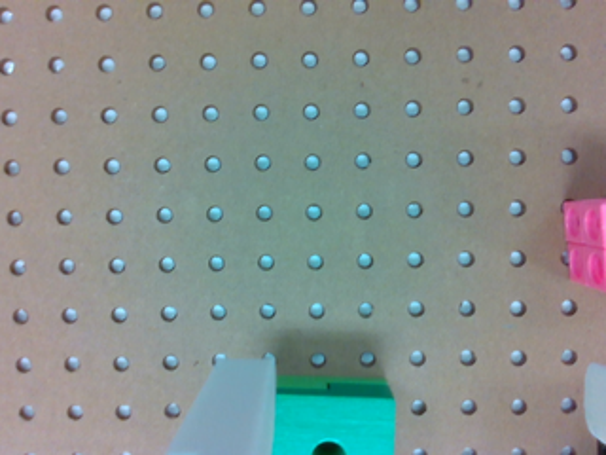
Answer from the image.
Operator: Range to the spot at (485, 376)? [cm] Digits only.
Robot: 28.8
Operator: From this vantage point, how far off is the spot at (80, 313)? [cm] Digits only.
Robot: 28.9
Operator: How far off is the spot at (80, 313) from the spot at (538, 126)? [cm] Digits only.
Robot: 24.1
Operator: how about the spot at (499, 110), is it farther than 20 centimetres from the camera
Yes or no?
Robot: yes
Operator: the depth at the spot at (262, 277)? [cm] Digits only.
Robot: 28.6
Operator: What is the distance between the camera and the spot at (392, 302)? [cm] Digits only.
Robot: 28.6
